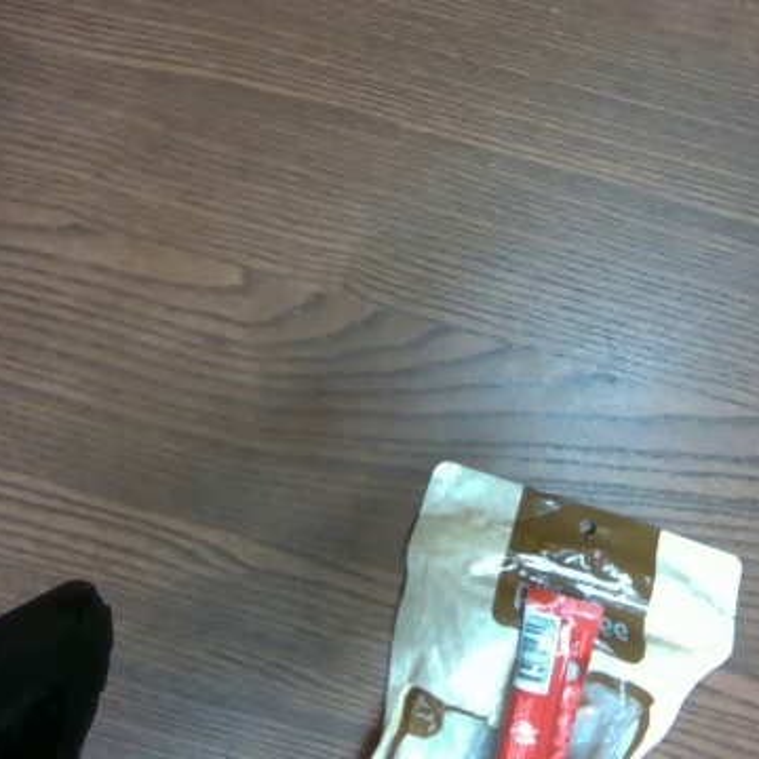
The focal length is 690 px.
Seen in this image, does the gripper lie left or right of the PanTree snack pouch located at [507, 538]?
a) right
b) left
b
Is the gripper situated to the left of the barcode label?
a) Yes
b) No
a
After the gripper moves 80 millimeters in its pointing direction, are the fingertips beyond the point level with the PanTree snack pouch?
a) Yes
b) No
b
